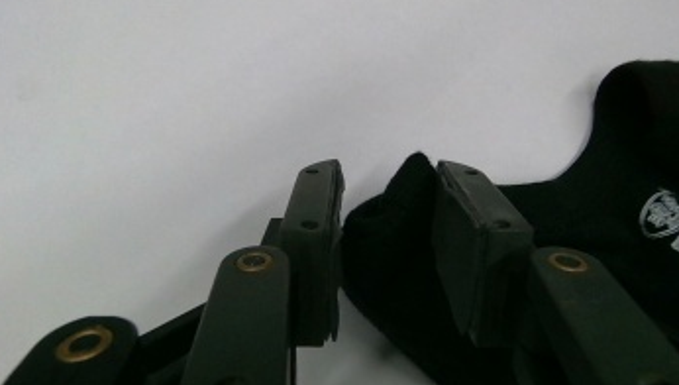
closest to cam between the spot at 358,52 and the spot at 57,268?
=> The spot at 57,268, I think.
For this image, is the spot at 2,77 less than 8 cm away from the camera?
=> No
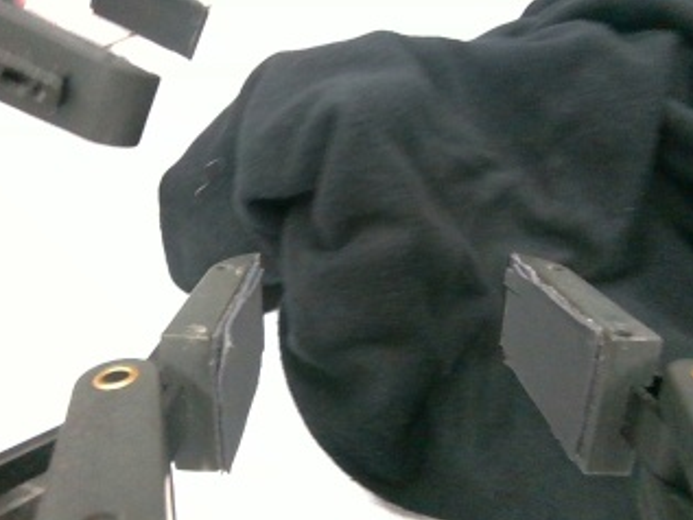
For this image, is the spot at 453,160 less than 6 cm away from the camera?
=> No
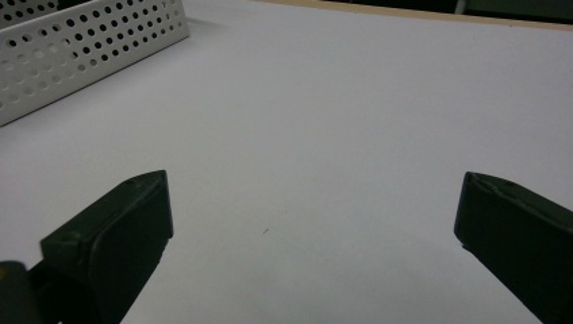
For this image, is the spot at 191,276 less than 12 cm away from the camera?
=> No
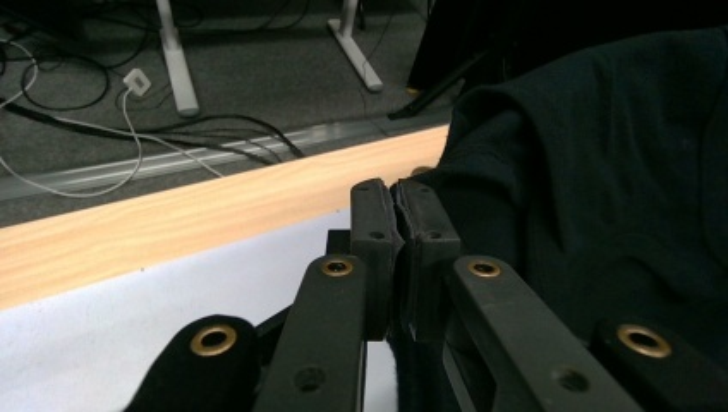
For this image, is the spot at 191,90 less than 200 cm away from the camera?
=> Yes
